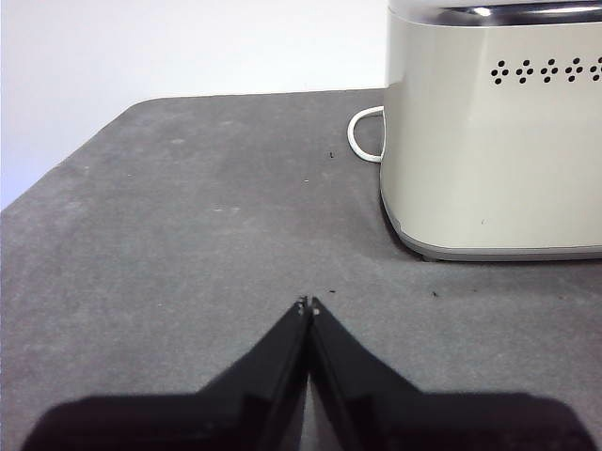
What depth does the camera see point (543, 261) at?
32.9 centimeters

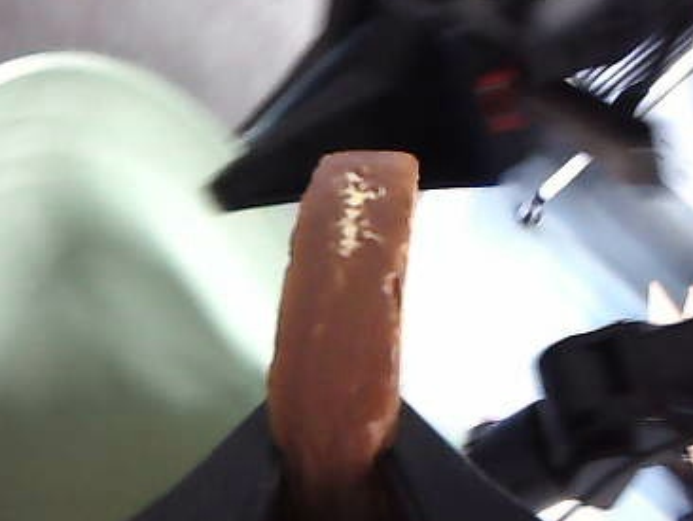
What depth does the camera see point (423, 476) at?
9.9 centimeters

